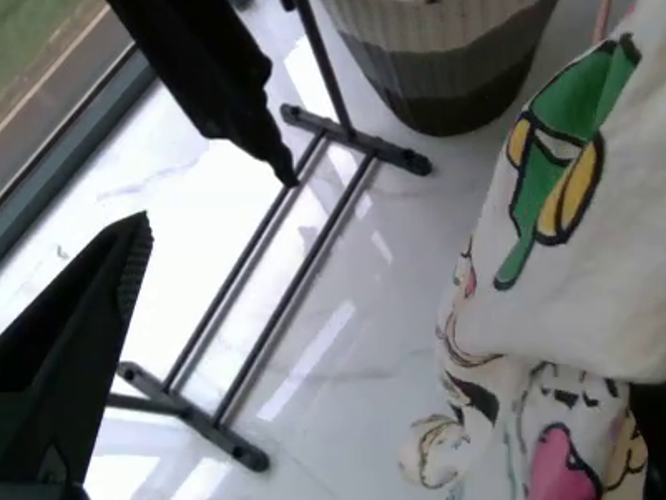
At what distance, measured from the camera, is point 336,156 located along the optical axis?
1297 mm

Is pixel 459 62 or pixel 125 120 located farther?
pixel 125 120

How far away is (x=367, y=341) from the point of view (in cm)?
111.2

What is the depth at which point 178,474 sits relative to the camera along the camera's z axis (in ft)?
3.57

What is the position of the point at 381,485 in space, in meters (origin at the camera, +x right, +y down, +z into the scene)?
(0.085, 0.434, 0.998)

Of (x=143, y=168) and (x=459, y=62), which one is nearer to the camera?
(x=459, y=62)

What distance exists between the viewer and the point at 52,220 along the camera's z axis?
1.40 m

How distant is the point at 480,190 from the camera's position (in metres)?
1.17

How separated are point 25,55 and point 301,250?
0.81 meters

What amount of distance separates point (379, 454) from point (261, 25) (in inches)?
46.19

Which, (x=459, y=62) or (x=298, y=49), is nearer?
(x=459, y=62)

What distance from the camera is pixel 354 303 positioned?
3.777 feet

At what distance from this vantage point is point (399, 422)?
3.385 ft

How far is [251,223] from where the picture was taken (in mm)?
1281

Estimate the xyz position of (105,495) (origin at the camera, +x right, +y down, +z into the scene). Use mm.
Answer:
(-474, 511, 1096)

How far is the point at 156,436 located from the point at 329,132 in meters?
0.79

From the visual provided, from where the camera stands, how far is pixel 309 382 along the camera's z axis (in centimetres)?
111.0

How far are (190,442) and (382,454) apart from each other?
0.40 metres

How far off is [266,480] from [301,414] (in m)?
0.14

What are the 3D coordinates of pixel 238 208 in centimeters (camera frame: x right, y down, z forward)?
(-23.6, -10.1, 130.5)

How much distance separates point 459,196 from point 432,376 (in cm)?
39.2
